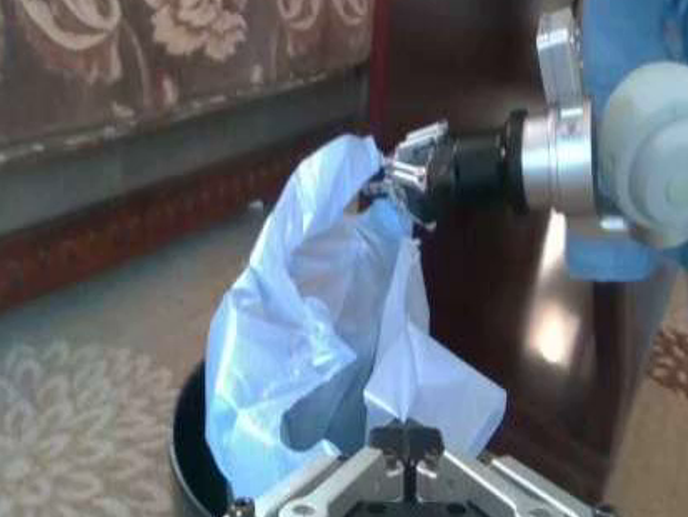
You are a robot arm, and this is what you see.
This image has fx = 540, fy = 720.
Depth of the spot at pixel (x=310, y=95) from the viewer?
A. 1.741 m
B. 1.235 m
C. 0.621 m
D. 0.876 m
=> B. 1.235 m
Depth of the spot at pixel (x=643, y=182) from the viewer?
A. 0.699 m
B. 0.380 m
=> B. 0.380 m
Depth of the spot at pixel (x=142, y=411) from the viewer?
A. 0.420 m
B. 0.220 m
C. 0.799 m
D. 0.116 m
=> C. 0.799 m
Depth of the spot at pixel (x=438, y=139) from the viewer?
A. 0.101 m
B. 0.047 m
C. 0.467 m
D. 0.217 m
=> C. 0.467 m
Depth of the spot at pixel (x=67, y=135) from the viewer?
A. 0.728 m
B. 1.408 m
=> A. 0.728 m
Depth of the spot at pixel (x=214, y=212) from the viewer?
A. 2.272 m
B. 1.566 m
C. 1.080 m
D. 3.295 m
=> C. 1.080 m
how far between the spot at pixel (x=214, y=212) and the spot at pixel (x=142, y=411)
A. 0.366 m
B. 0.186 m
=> A. 0.366 m
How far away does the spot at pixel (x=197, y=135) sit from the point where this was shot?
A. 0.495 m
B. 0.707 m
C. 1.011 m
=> C. 1.011 m
